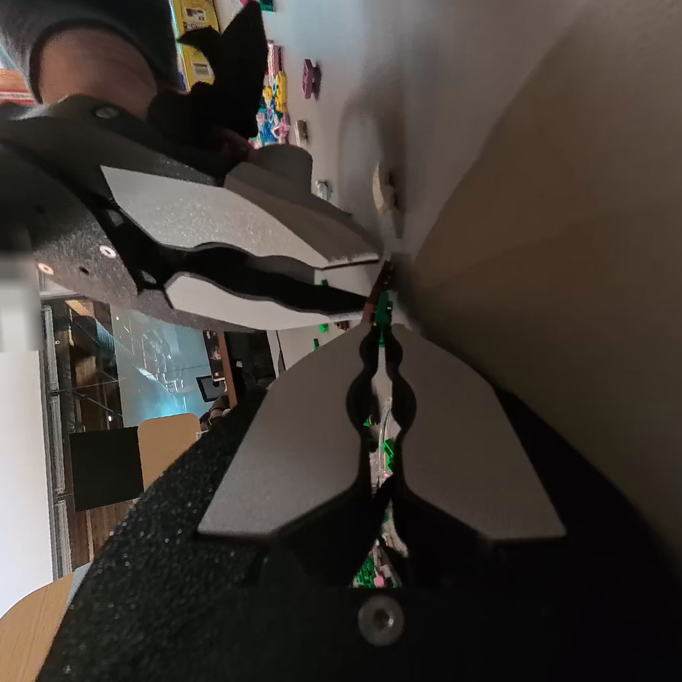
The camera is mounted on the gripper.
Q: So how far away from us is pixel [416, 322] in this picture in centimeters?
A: About 14.4 centimetres.
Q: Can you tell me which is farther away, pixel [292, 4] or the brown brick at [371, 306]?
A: Pixel [292, 4].
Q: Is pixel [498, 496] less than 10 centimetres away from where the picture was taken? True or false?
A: True.
